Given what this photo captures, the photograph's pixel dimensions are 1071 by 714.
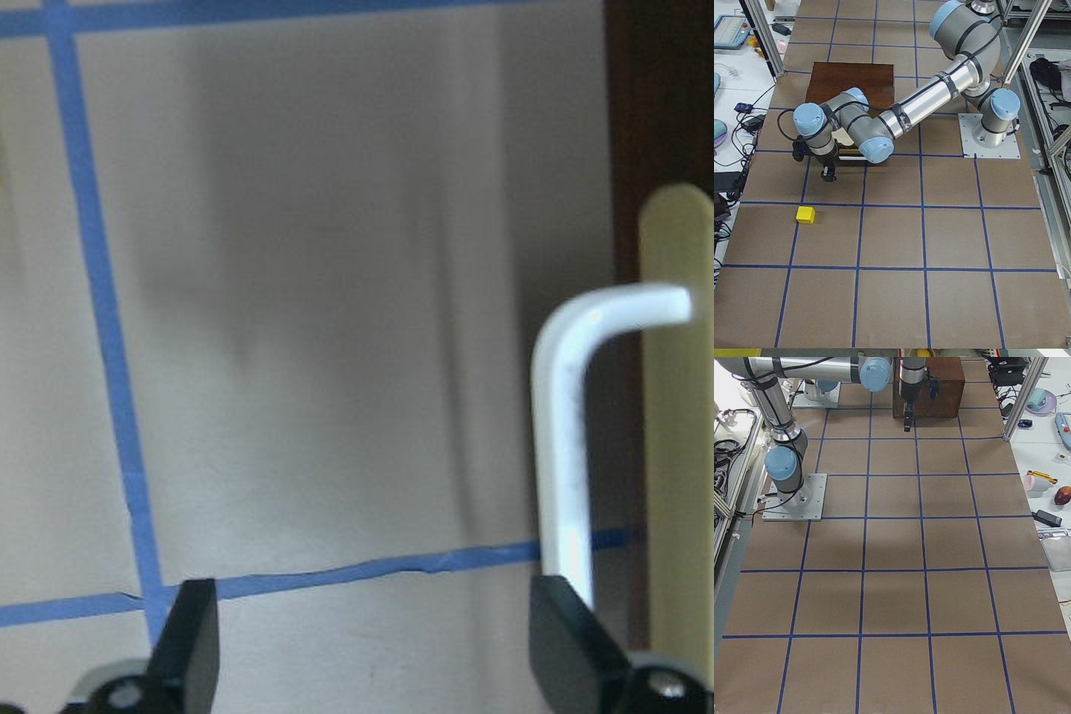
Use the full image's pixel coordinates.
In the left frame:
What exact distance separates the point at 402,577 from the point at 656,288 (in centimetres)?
20.8

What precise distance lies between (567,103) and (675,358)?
6.44 inches

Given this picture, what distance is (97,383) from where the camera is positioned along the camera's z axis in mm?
283

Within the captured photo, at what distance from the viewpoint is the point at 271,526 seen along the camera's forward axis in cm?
30.8

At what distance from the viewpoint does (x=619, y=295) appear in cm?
15.4

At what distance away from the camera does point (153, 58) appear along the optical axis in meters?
0.263

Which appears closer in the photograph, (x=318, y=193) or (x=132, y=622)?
(x=318, y=193)

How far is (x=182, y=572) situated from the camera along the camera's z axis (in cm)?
30.6

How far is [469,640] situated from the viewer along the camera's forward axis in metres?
0.335

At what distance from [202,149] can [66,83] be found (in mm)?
56

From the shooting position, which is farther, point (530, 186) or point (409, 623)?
point (409, 623)

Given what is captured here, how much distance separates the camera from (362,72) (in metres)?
0.276

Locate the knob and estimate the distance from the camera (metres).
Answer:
(576, 430), 0.154 metres

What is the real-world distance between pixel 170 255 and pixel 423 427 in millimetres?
132

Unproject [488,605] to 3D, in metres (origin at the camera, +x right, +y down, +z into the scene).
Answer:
(0.062, 0.118, 0.332)

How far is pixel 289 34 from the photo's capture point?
10.59 inches

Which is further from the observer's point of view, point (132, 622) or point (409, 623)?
point (409, 623)

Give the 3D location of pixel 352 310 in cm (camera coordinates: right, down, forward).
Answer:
(-0.2, -2.0, 29.5)
